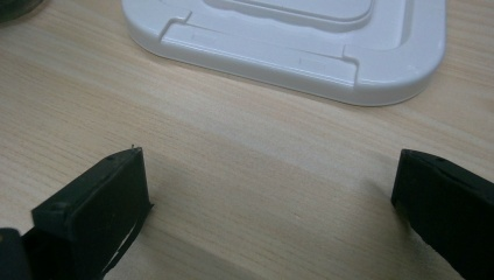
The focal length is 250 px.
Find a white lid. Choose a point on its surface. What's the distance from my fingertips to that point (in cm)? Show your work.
Where the fingertips would meet: at (266, 154), depth ≈ 11.2 cm
White lid: at (352, 51), depth ≈ 11.5 cm
Ahead = object depth - fingertip depth = 11.5 - 11.2 = 0.3 cm
Right of the fingertips ≈ 3.9 cm
Down from the fingertips ≈ -4.7 cm
Straight-line distance = √(ahead² + right² + down²) = √(0.3² + 3.9² + (-4.7)²) = 6.1 cm
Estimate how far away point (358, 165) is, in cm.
10.3
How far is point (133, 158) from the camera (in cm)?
7.2
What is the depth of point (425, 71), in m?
0.11
